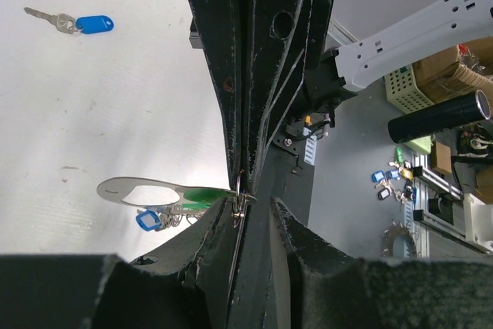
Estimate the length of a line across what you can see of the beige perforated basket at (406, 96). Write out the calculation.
True span: about 7.9 cm
Opposite edges: (389, 101), (416, 85)
Apparent span = sqrt((416 - 389)^2 + (101 - 85)^2) = 31 px
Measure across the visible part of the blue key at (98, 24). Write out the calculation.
True span: about 4.6 cm
Opposite edges: (76, 26), (112, 23)
Apparent span = sqrt((112 - 76)^2 + (26 - 23)^2) = 36 px
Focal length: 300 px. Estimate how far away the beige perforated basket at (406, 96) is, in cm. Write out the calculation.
Depth = focal length * true span / apparent span = 300 * 7.9 / 31 = 76.5 cm
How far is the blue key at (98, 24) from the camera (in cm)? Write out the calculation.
Depth = focal length * true span / apparent span = 300 * 4.6 / 36 = 38.3 cm
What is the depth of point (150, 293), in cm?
3.9
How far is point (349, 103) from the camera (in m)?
0.71
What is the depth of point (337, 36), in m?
0.74
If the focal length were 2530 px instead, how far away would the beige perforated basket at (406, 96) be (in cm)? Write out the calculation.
Depth = focal length * true span / apparent span = 2530 * 7.9 / 31 = 644.7 cm
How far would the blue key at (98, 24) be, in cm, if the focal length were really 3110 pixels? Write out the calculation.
Depth = focal length * true span / apparent span = 3110 * 4.6 / 36 = 397.4 cm
